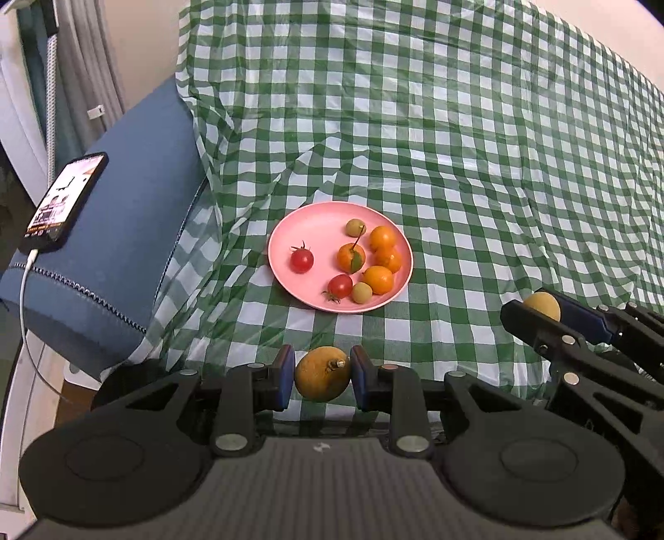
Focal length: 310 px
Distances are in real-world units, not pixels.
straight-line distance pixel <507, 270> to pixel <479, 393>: 43 cm
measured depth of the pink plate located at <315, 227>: 46 cm
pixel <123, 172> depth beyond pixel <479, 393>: 23 cm
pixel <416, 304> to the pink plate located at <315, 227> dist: 19 cm
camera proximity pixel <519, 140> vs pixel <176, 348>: pixel <176, 348>
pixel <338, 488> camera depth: 5 cm
